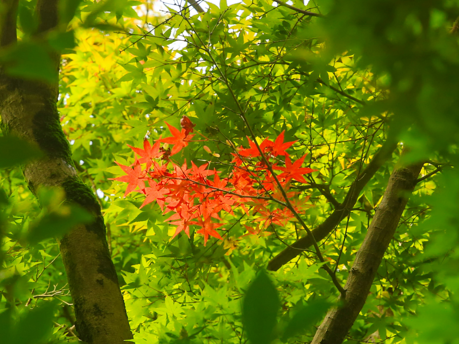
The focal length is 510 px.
The estimate for the length of the red maple leaf at (293, 170) is 7 centimetres.
The estimated depth of the red maple leaf at (293, 170) from the camera is 87 centimetres.
The photo places the dark green leaf at (3, 151) at a depth of 40 centimetres.
